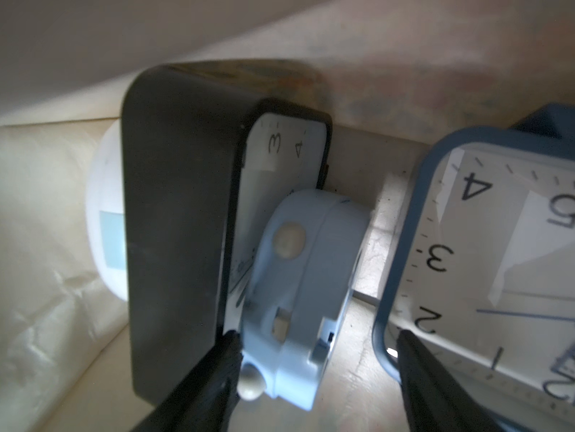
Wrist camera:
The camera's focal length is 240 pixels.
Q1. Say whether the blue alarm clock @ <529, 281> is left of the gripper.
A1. No

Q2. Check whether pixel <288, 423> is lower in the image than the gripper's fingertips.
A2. Yes

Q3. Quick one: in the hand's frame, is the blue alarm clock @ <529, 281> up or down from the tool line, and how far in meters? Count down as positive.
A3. -0.028

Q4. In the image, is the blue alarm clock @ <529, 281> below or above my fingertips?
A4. Above

